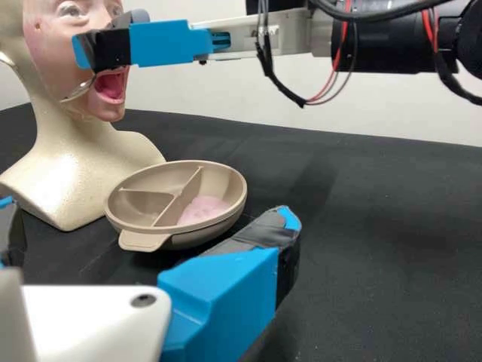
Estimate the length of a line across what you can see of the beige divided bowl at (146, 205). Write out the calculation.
Physical size ≈ 15.4 cm
Opposite edges: (105, 213), (245, 197)
Size in pixels = √((245 - 105)² + (213 - 197)²) = 141 px
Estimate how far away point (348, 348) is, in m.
0.267
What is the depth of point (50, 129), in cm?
43.3
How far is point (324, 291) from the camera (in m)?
0.314
